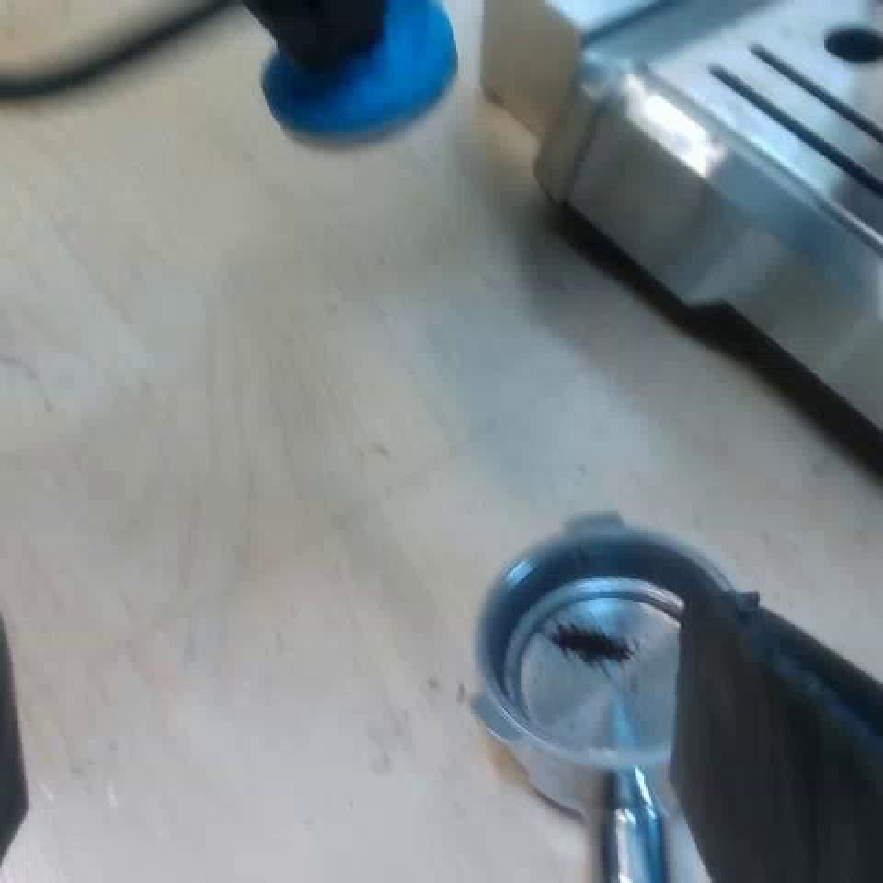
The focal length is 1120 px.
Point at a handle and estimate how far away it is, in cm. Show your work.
Location: (628, 828)
Edges: (593, 830), (661, 825)
Size in the image = sqrt((661 - 593)**2 + (830 - 825)**2) = 68 px
Physical size ~ 1.5 cm
Depth = focal length * physical size / size in the image = 1120 * 1.5 / 68 = 24.7 cm
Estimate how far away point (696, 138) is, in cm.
30.6
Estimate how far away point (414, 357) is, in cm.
33.8
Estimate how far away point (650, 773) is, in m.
0.238
